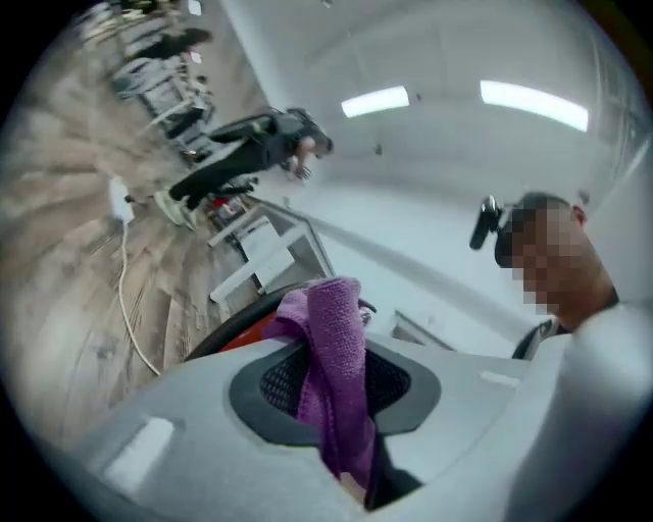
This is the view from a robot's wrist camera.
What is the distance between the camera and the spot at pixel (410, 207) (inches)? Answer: Relative to the camera, the spot at pixel (410, 207) sits at a depth of 82.2 in.
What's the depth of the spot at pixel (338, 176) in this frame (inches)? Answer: The spot at pixel (338, 176) sits 149.6 in from the camera.
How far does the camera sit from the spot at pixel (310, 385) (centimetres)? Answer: The spot at pixel (310, 385) appears at a camera distance of 8.5 cm.
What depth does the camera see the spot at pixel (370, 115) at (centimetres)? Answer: The estimated depth of the spot at pixel (370, 115) from the camera is 212.9 cm.
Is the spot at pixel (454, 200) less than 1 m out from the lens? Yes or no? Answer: no
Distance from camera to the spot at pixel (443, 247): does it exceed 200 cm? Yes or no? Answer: no
